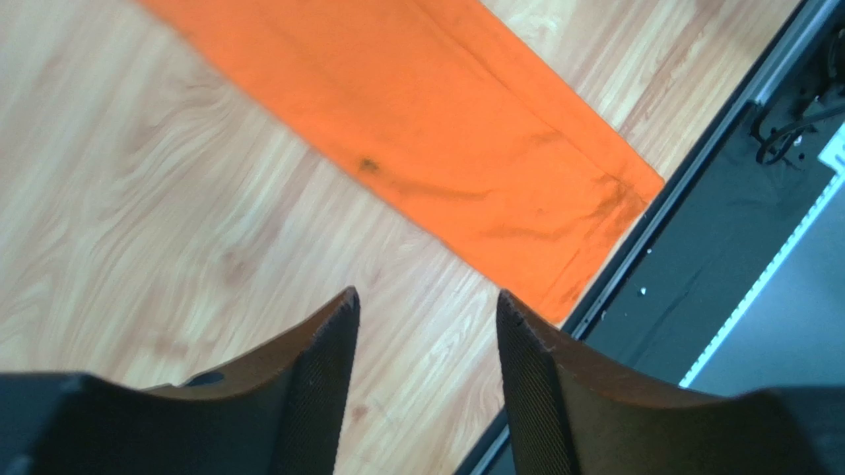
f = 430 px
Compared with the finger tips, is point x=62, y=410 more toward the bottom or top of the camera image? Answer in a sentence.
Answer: Point x=62, y=410 is nearer the bottom of the camera image than the finger tips.
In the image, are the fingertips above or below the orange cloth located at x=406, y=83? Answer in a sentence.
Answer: In the image, the fingertips are below the orange cloth located at x=406, y=83.
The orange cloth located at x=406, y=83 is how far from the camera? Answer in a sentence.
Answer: The orange cloth sits 32 cm from the camera.
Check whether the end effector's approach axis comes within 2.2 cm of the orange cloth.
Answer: No
